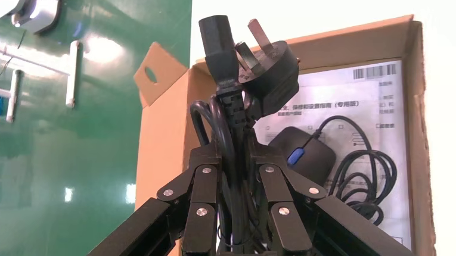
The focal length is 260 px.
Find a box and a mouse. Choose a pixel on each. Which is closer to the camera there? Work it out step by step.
Box: at (383, 41), depth ≈ 19.4 cm
Mouse: at (309, 156), depth ≈ 23.1 cm
Compare the depths: 19.4 < 23.1
Answer: box
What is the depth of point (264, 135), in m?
0.27
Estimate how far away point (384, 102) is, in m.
0.22
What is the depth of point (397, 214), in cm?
20.2
